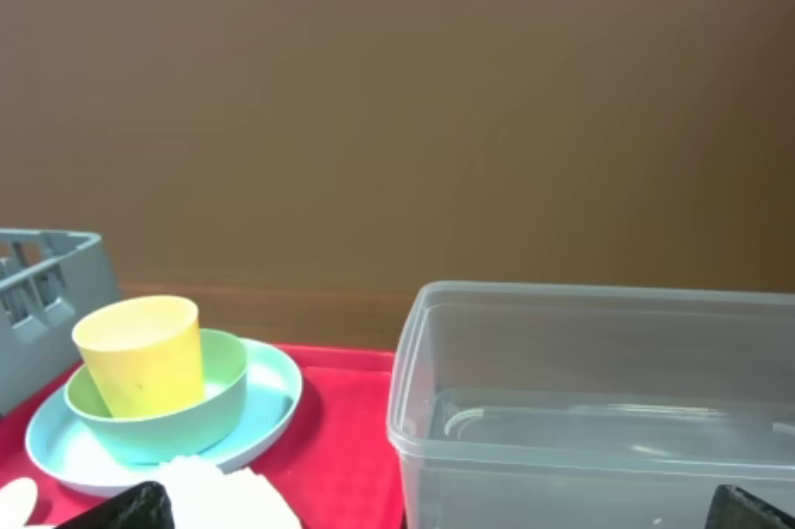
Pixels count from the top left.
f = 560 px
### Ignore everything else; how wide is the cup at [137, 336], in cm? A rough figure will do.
around 7 cm

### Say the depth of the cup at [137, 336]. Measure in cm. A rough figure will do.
around 36 cm

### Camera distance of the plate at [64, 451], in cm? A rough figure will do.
around 37 cm

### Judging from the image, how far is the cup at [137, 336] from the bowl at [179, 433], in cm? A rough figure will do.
around 7 cm

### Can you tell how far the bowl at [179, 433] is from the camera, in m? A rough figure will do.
around 0.34 m

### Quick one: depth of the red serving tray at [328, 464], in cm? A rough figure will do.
around 37 cm

